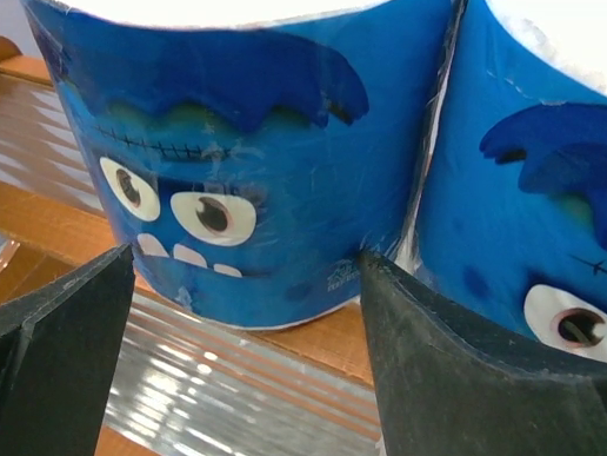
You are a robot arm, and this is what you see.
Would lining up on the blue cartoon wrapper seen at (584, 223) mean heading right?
yep
